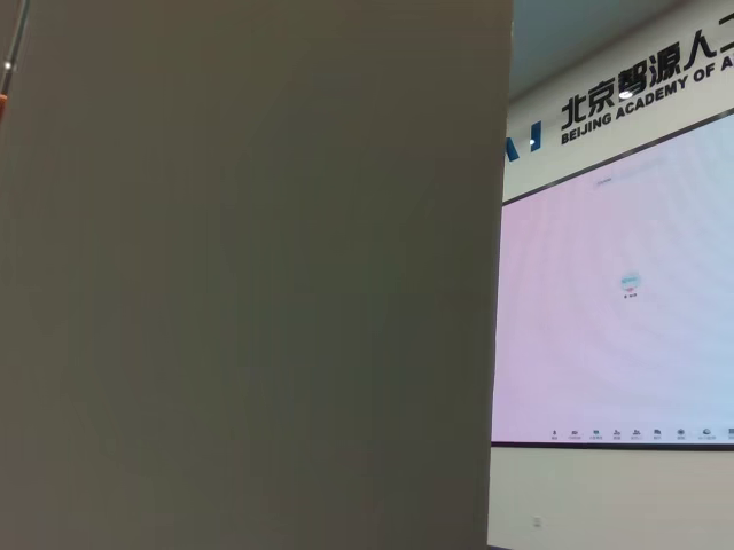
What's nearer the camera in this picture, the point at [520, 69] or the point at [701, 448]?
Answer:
point at [701, 448]
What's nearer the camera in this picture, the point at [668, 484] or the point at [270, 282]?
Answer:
point at [270, 282]
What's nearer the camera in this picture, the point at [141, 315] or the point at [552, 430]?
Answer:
point at [141, 315]
